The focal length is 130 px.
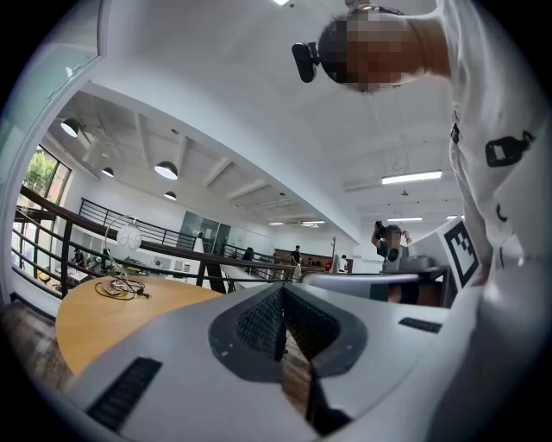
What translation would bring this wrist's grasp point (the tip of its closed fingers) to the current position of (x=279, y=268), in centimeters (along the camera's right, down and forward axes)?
(0.5, 64.1, 169.2)

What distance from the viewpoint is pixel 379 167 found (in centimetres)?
256.6

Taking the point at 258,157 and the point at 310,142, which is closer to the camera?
the point at 258,157

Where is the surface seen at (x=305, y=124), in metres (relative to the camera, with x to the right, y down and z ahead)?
(0.509, -1.814, 2.123)

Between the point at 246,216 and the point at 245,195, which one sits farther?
the point at 246,216

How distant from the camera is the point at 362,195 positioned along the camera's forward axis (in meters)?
3.695

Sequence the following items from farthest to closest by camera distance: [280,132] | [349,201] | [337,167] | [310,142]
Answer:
[349,201]
[337,167]
[310,142]
[280,132]

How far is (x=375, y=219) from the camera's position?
4597 mm

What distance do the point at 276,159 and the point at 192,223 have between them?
17.295 feet

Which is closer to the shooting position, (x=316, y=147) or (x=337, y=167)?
(x=316, y=147)

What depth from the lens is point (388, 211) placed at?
404.5 centimetres

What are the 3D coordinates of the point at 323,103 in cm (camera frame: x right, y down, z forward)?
(73.3, -190.9, 163.0)

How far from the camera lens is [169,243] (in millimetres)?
4419

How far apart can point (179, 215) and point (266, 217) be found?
4120mm

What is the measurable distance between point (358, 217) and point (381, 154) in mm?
2927

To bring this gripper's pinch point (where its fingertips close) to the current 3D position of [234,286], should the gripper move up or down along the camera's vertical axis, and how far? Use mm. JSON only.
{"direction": "down", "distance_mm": 2595}

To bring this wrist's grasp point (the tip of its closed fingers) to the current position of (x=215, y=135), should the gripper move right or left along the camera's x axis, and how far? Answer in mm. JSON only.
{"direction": "left", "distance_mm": 686}

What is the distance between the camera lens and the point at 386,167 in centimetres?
246.8

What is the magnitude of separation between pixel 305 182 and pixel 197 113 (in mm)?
1900

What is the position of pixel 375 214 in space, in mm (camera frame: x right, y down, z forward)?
(3741, -208, 4353)

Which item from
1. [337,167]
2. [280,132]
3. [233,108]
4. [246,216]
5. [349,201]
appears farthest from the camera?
[246,216]

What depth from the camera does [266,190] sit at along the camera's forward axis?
4.870 m

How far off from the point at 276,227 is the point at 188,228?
4215 mm

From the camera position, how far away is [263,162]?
5.272ft

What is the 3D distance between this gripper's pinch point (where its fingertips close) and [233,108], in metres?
2.004

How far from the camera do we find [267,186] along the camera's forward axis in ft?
15.056

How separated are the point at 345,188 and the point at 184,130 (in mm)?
3923
